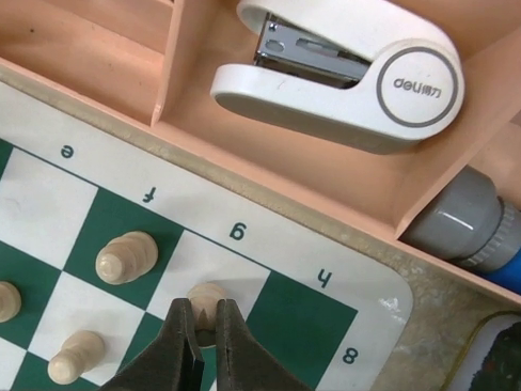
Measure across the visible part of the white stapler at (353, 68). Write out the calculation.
True span ≈ 5.6 cm
Edges: (259, 42), (463, 100)
Apparent span = √((463 − 259)² + (100 − 42)²) = 212 px
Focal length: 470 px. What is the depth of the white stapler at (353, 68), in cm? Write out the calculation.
Distance from the camera = focal length × true span / apparent span = 470 × 5.6 / 212 = 12.4 cm
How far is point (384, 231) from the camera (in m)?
0.136
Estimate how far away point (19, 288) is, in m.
0.186
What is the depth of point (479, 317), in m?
0.178
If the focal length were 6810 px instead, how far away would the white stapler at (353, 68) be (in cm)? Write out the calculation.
Distance from the camera = focal length × true span / apparent span = 6810 × 5.6 / 212 = 179.9 cm
